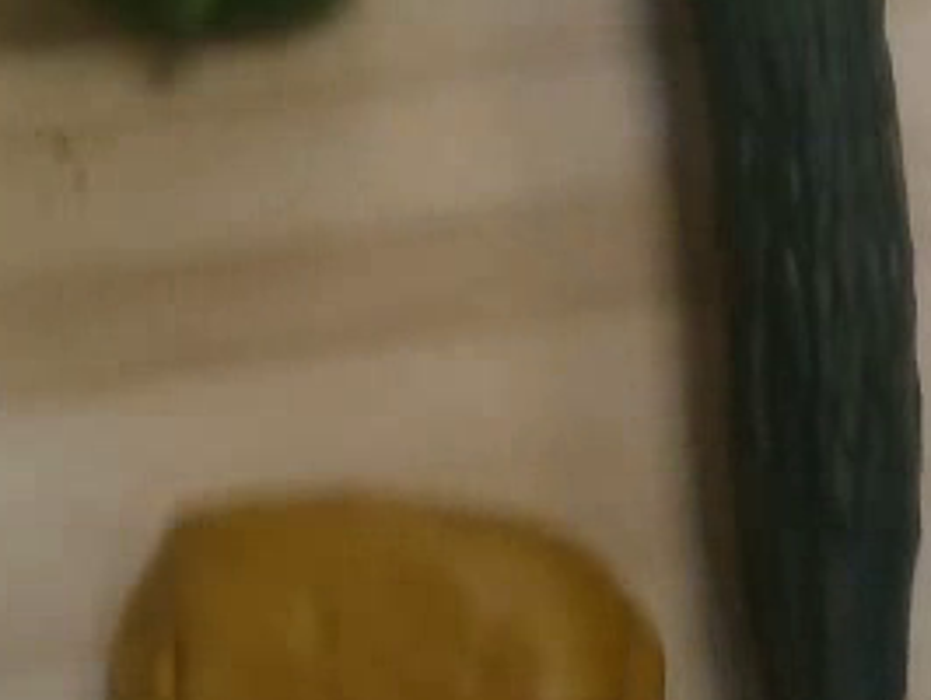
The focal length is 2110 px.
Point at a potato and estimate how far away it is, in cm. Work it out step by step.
Pixel: (386, 673)
Endpoints: (113, 641), (663, 699)
Span in the image = sqrt((663 - 113)^2 + (699 - 641)^2) = 553 px
Real span ≈ 9.2 cm
Distance = focal length * real span / span in the image = 2110 * 9.2 / 553 = 35.1 cm
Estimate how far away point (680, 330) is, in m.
0.39
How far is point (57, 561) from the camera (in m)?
0.39
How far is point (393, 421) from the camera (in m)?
0.39
